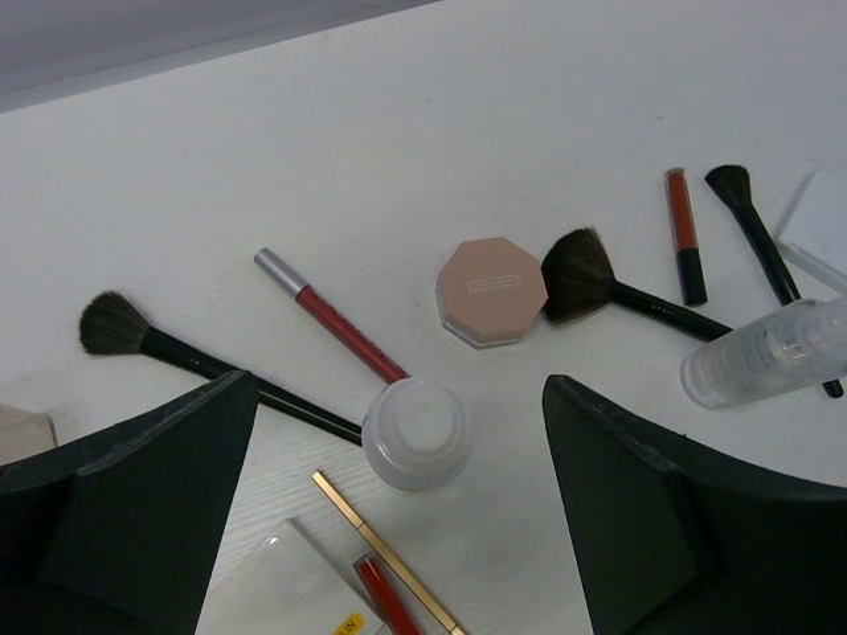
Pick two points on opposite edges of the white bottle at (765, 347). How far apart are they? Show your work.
Physical size ≈ 4.1 cm
Opposite edges: (758, 319), (778, 393)
Size in the image = √((778 − 758)² + (393 − 319)²) = 77 px
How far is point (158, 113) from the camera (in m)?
0.37
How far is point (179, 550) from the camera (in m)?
0.10
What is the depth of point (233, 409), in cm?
13.4
